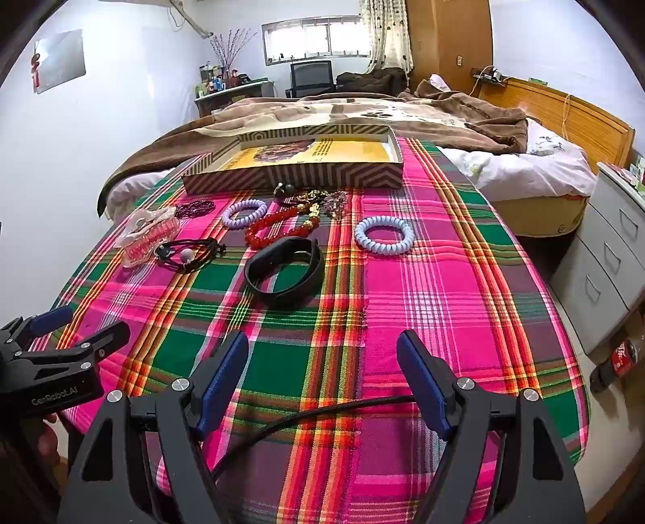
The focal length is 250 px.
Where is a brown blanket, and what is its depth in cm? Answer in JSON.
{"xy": [451, 119], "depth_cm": 97.6}
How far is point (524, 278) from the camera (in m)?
0.169
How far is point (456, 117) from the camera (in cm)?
102.8
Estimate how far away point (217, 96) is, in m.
1.952
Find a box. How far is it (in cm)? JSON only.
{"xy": [337, 155], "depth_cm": 38.5}
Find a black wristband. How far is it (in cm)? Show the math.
Pixel: (281, 252)
Edges: (251, 292), (321, 251)
Size in the image = √((321 - 251)² + (292 - 251)²) = 81 px
Real size ≈ 6.2 cm
Depth = focal length × real size / size in the image = 250 × 6.2 / 81 = 19.1 cm
